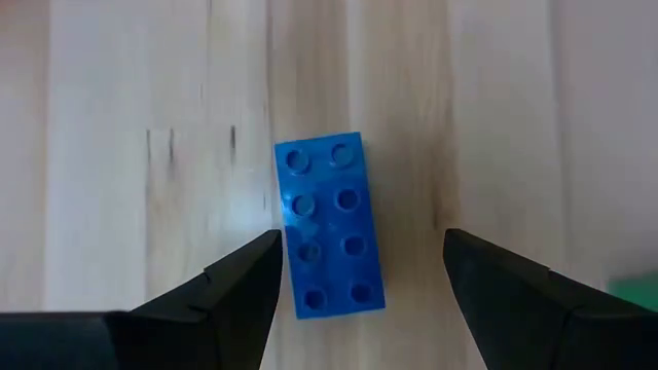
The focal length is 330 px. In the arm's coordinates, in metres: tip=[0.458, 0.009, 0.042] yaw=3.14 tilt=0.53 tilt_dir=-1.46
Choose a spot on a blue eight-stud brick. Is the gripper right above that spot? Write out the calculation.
Blue eight-stud brick: pixel (329, 226)
Spot straight below the gripper: (362, 246)
Error right in the image: about -0.011 m
Error up in the image: about 0.007 m
Image right, in the arm's axes = (cos(yaw), sin(yaw)) = (cos(3.14), sin(3.14)) = (-1.000, 0.002)
Image up, in the arm's axes = (-sin(yaw), cos(yaw)) = (-0.002, -1.000)
Move = error right * image right + error up * image up = -0.011 * (-1.000, 0.002) + 0.007 * (-0.002, -1.000) = (0.011, -0.007) m
Goal = tip + move = (0.458, 0.009) + (0.011, -0.007) = (0.469, 0.002) m
Distance to move = sqrt(0.011^2 + (-0.007)^2) = 0.013 m
Lined up (within 0.02 m)? 0.013 < 0.02, so yes
